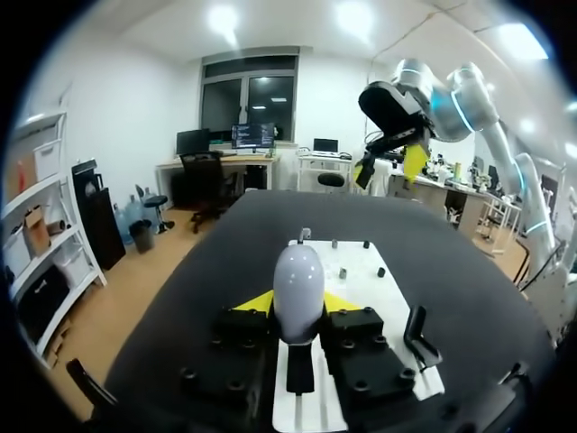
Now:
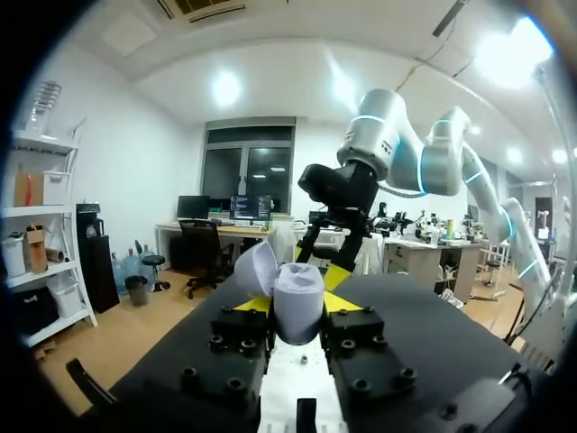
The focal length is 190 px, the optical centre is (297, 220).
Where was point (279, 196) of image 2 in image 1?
[282, 124]
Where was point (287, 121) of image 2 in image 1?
[290, 50]
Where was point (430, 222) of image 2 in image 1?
[437, 162]
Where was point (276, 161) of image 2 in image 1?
[278, 90]
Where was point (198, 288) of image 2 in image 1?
[203, 221]
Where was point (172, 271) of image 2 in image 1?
[176, 209]
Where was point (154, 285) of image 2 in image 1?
[159, 226]
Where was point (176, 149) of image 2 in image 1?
[171, 88]
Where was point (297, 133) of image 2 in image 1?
[301, 63]
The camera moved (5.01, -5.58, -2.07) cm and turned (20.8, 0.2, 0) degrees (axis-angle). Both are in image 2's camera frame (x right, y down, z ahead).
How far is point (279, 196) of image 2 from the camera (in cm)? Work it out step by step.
In image 1: (282, 124)
Lens distortion: too large to triangulate
Estimated depth ≈ 304.6 cm
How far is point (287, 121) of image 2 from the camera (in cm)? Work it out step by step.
In image 1: (290, 50)
Lens distortion: too large to triangulate
Estimated depth ≈ 284.2 cm
